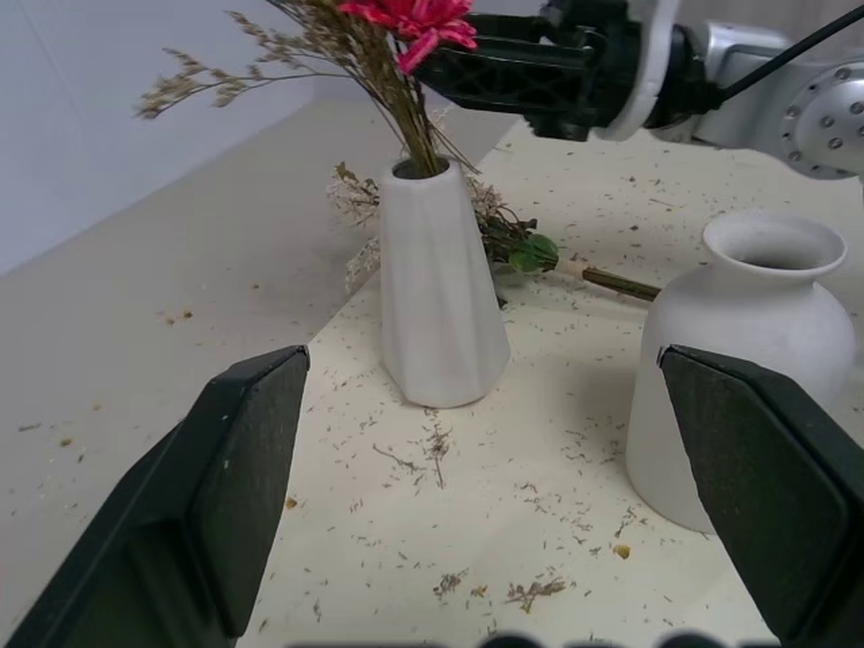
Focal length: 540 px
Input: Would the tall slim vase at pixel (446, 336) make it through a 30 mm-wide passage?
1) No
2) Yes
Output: 1) No
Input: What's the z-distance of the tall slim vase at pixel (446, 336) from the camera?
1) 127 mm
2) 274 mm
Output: 2) 274 mm
